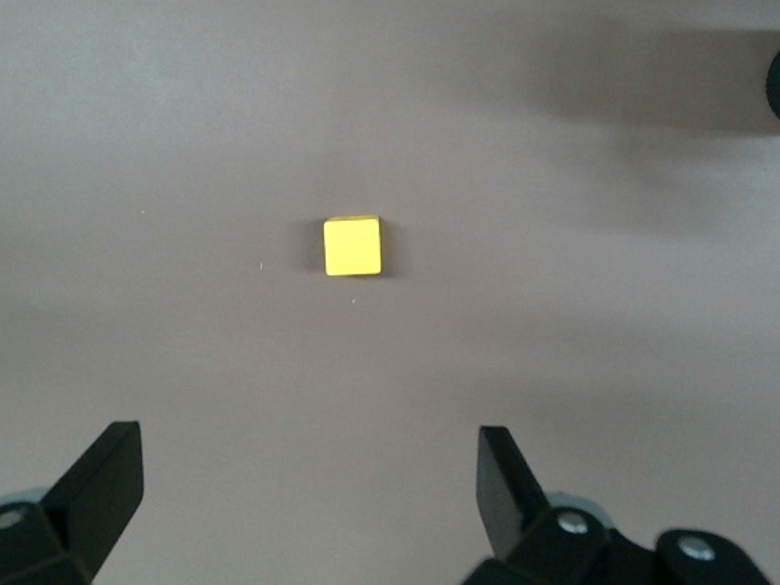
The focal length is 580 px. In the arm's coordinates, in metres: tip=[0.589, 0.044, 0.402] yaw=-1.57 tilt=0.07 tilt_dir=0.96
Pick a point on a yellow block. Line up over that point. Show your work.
Yellow block: at (351, 237)
Where the gripper would land: (360, 268)
Offset right in the picture ≈ -0.008 m
Offset up in the picture ≈ 0.028 m
Picture right, in the arm's axes = (cos(yaw), sin(yaw)) = (cos(-1.57), sin(-1.57)) = (0.001, -1.000)
Picture up, in the arm's axes = (-sin(yaw), cos(yaw)) = (1.000, 0.001)
Move = offset right × picture right + offset up × picture up = -0.008 × (0.001, -1.000) + 0.028 × (1.000, 0.001) = (0.028, 0.008) m
Target = tip + move = (0.589, 0.044) + (0.028, 0.008) = (0.617, 0.052) m
Distance to move = √(0.028² + 0.008²) = 0.029 m
Lined up before the move (within 0.02 m)? 0.029 ≥ 0.02, so no
